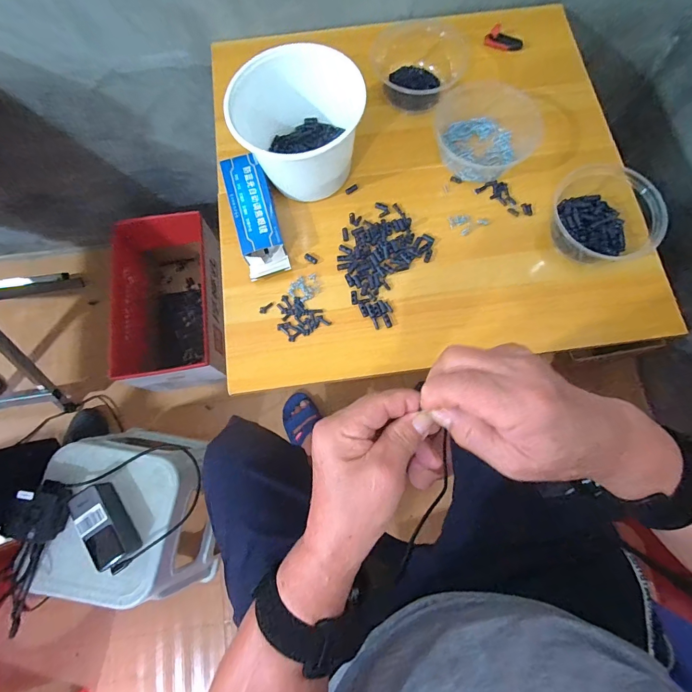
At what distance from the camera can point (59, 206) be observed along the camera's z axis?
0.994m

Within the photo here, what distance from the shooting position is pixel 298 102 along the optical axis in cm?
49.4

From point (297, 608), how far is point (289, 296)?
359 mm

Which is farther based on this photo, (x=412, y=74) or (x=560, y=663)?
(x=412, y=74)

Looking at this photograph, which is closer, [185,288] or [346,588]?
[346,588]

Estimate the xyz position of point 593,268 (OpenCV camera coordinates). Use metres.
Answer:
(0.342, -0.107, 0.518)

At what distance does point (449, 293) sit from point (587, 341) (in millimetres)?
216

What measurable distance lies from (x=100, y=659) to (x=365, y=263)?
1112mm

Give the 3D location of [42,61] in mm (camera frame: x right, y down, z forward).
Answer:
(-514, -481, 634)

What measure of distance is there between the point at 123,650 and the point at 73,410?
59.3cm

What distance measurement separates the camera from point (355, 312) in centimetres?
49.5

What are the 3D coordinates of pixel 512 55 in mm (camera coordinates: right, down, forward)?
(258, -451, 581)

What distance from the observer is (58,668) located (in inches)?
33.55

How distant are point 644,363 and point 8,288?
167.1 centimetres

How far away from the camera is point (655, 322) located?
0.503 meters

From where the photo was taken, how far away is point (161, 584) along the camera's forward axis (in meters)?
0.679

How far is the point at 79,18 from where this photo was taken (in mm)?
590

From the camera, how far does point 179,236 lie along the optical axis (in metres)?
0.983

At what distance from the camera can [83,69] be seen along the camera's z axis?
2.142 feet

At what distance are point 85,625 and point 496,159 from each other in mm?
1299

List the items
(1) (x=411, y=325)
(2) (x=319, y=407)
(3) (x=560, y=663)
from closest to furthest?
(3) (x=560, y=663), (1) (x=411, y=325), (2) (x=319, y=407)

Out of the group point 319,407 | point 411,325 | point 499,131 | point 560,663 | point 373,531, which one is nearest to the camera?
point 373,531

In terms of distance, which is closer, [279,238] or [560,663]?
[560,663]
